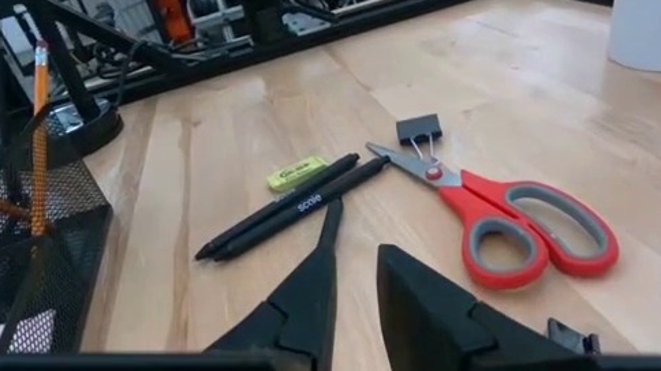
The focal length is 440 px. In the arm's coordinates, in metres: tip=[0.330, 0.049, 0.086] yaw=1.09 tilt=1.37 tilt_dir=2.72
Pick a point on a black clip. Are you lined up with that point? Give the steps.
Black clip: at (418, 128)
Going straight down, the gripper lands: below the image
Offset right in the image ≈ 0.051 m
Offset up in the image ≈ 0.232 m
Image right, in the arm's axes = (cos(yaw), sin(yaw)) = (cos(1.09), sin(1.09)) = (0.462, 0.887)
Image up, in the arm's axes = (-sin(yaw), cos(yaw)) = (-0.887, 0.462)
Move = offset right × image right + offset up × image up = 0.051 × (0.462, 0.887) + 0.232 × (-0.887, 0.462) = (-0.182, 0.152) m
Goal = tip + move = (0.330, 0.049) + (-0.182, 0.152) = (0.148, 0.201) m
Length of the move = √((-0.182)² + 0.152²) = 0.237 m
Lined up (within 0.02 m)? 0.237 ≥ 0.02, so no
